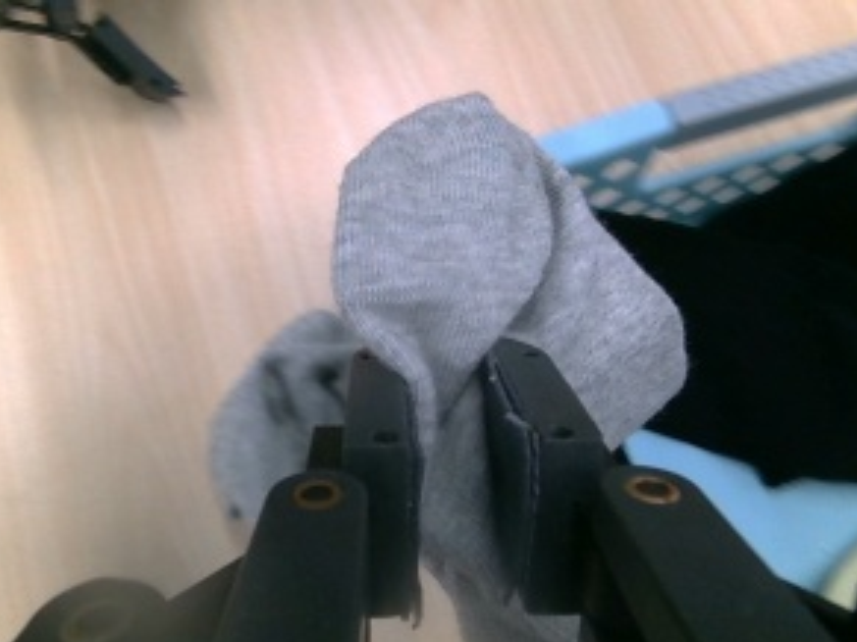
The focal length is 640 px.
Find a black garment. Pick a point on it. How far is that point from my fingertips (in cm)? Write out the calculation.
Where the fingertips would meet: at (438, 390), depth ~ 11.2 cm
Black garment: at (849, 384), depth ~ 22.6 cm
Ahead = object depth - fingertip depth = 22.6 - 11.2 = 11.4 cm
Right of the fingertips ~ 15.6 cm
Down from the fingertips ~ 0.5 cm
Distance = sqrt(ahead**2 + right**2 + down**2) = sqrt(11.4**2 + 15.6**2 + 0.5**2) = 19.3 cm
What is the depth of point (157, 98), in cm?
27.0
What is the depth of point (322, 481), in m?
0.072
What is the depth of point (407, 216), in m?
0.092
